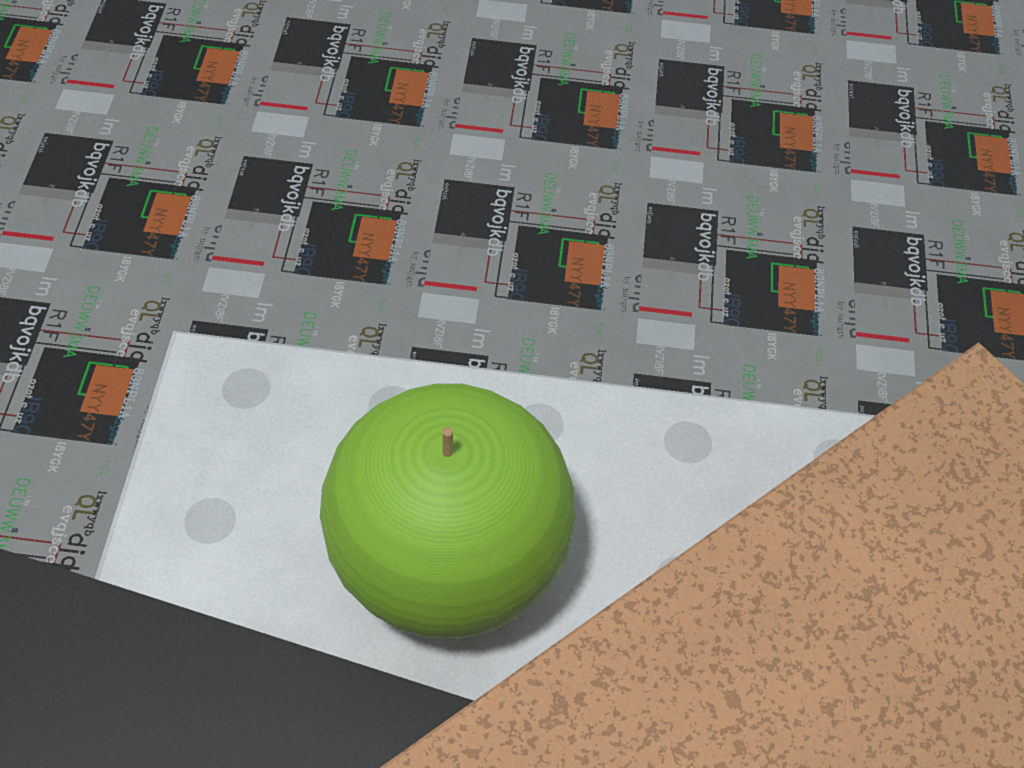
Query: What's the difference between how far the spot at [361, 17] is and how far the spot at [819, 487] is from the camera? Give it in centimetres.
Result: 105.9 centimeters
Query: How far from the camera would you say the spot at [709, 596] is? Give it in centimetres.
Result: 27.0 centimeters
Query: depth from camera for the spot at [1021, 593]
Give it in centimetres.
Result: 27.3 centimeters
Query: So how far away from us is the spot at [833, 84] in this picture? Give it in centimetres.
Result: 131.7 centimeters
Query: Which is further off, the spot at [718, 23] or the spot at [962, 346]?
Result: The spot at [718, 23]
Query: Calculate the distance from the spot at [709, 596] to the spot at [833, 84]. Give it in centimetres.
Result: 114.4 centimeters
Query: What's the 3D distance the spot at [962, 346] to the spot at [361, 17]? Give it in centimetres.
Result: 69.4 centimeters
